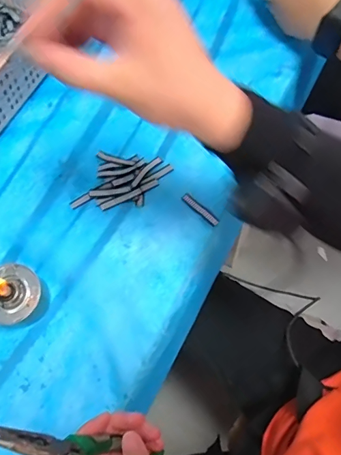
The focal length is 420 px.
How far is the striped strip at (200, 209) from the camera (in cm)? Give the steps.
Opposite edges: (183, 195), (217, 224)
Physical span: about 5.0 cm
Span in the image = sqrt((217 - 183)^2 + (224 - 195)^2) = 45 px
Depth = focal length * physical span / span in the image = 420 * 5.0 / 45 = 46.7 cm
